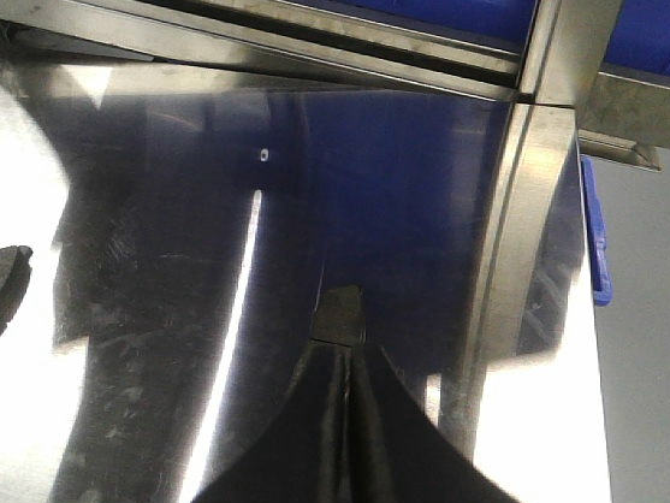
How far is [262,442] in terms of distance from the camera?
0.08m

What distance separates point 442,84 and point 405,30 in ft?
0.22

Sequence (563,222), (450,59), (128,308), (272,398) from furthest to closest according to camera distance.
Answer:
(450,59)
(563,222)
(128,308)
(272,398)

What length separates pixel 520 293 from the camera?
41.9 cm

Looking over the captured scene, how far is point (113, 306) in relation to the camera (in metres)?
0.41

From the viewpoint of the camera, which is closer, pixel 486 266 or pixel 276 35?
pixel 486 266

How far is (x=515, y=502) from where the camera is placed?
67mm

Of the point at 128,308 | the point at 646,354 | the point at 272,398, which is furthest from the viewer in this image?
the point at 646,354

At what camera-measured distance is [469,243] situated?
17.77 inches

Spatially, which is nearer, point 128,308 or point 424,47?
point 128,308

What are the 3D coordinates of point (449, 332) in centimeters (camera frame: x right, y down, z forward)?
(7.6, 5.4, 39.7)

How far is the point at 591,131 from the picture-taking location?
639 mm

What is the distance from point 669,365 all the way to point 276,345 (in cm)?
111.5

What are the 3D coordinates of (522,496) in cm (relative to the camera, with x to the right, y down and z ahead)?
(10.2, 13.3, 32.8)

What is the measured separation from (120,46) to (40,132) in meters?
0.14

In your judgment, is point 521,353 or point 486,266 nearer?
point 521,353

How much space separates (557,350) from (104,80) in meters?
0.48

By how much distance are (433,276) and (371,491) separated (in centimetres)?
35.8

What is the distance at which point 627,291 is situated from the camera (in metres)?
1.33

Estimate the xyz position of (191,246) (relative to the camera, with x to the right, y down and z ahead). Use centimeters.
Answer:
(-10.6, -0.4, 44.6)

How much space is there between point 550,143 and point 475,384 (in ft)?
0.86

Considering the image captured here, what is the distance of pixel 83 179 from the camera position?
19.50 inches

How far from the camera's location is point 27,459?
0.34 m
